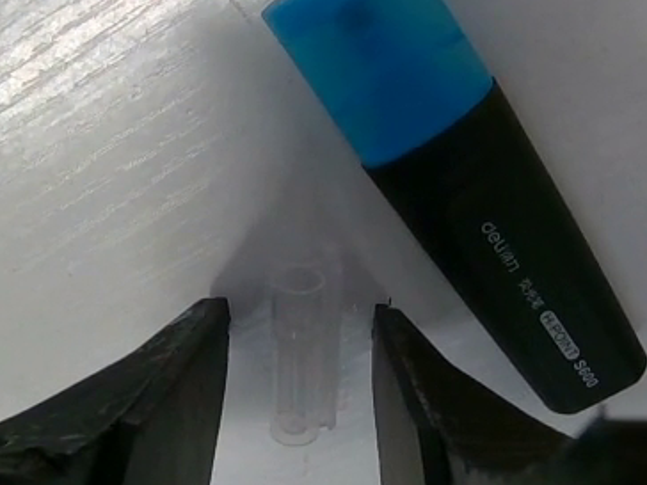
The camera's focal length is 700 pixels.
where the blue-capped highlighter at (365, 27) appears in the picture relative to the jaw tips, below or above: above
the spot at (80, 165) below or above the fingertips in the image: above
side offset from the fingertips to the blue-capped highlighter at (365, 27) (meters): 0.013 right
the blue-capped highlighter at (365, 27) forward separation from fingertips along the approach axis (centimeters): 1.5
